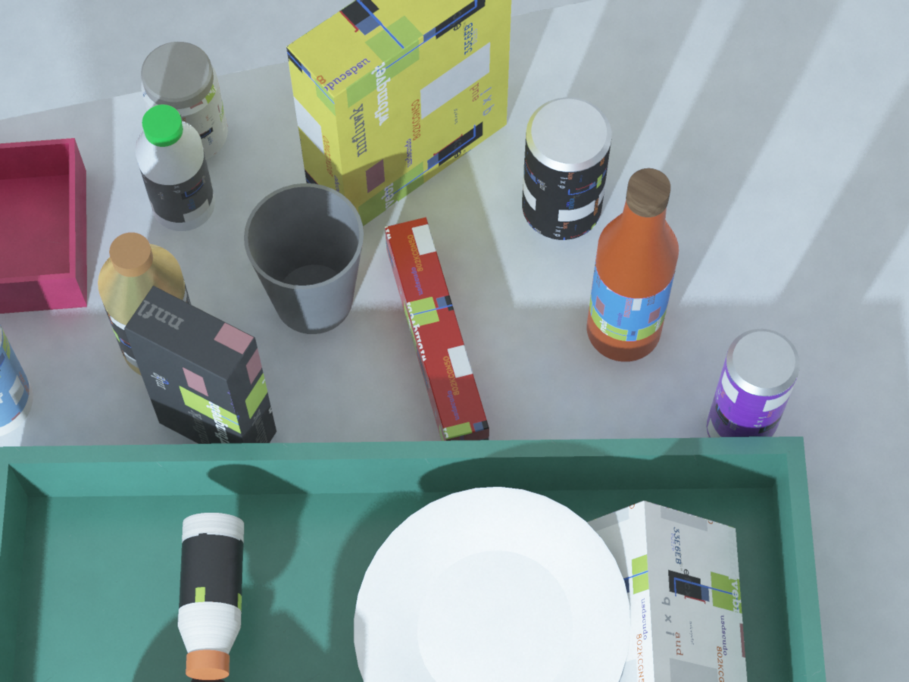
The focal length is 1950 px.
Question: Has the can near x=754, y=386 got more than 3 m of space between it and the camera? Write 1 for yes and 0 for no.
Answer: 0

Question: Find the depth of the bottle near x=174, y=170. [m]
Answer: 1.51 m

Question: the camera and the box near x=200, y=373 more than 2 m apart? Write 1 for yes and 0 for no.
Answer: 0

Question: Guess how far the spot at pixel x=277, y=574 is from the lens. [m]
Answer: 1.47 m

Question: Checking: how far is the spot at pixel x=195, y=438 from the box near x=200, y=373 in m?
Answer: 0.16 m

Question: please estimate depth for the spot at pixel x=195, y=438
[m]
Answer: 1.51 m

